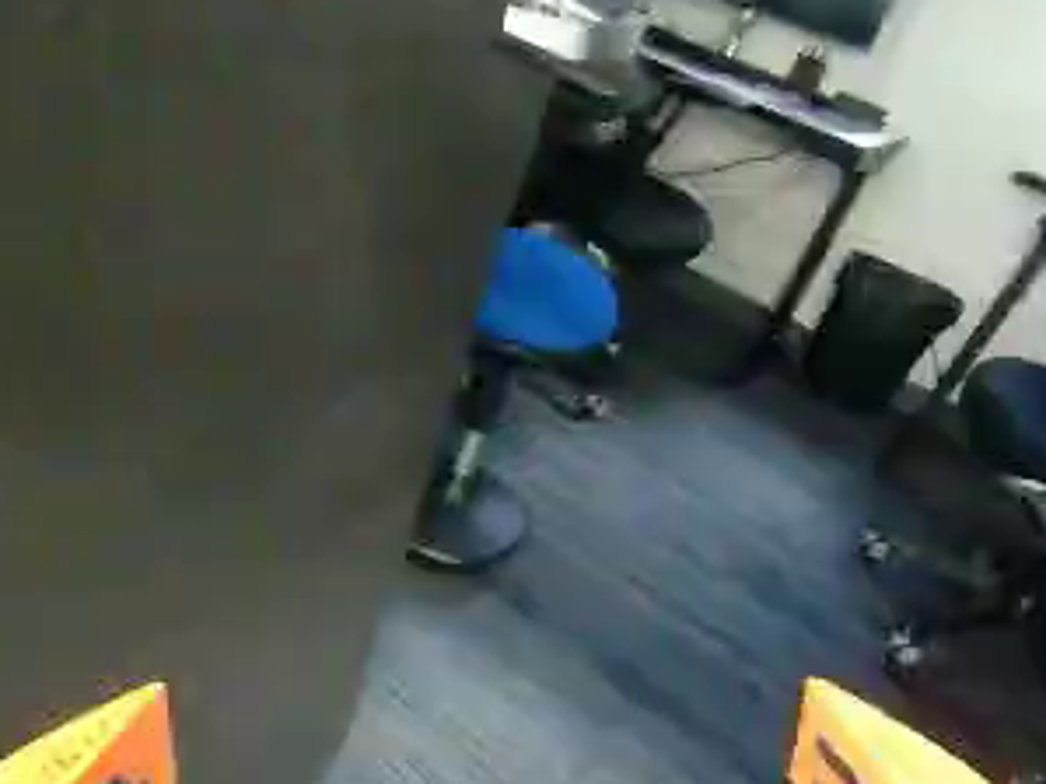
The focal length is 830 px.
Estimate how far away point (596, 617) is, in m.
1.59
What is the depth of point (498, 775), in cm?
126.4
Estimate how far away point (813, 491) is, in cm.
218.0
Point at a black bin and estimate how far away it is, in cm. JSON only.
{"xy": [890, 313], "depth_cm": 246.7}
